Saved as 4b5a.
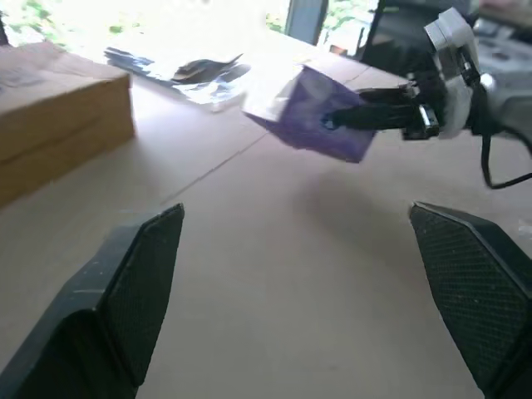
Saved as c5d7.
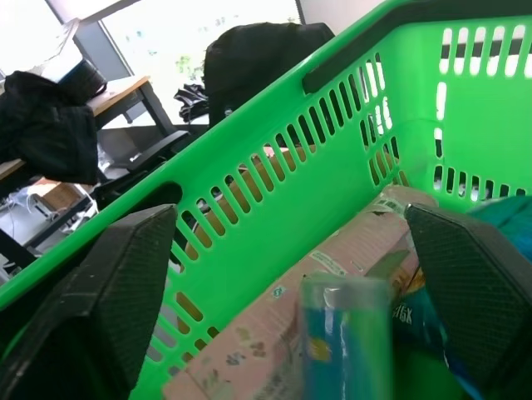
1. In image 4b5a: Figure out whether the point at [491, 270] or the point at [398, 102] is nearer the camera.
The point at [491, 270]
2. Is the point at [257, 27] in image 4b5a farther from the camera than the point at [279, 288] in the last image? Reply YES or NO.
YES
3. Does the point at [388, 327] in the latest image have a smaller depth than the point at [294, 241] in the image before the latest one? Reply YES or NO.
YES
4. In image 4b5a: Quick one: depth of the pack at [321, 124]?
About 34.3 centimeters
